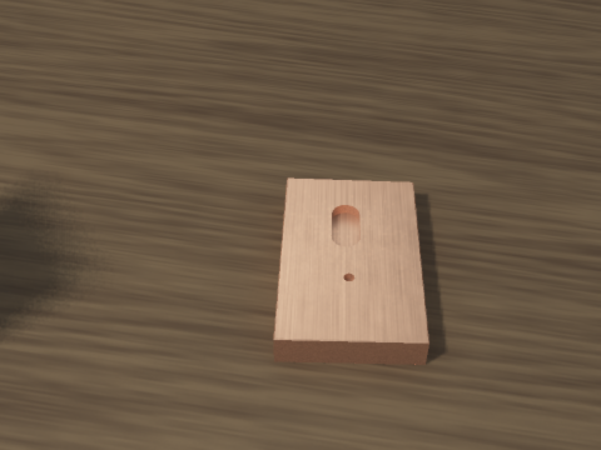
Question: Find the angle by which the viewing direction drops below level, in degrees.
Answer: 44

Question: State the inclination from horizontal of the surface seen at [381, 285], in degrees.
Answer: 0

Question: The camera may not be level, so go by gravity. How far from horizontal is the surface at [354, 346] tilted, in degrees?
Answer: 88

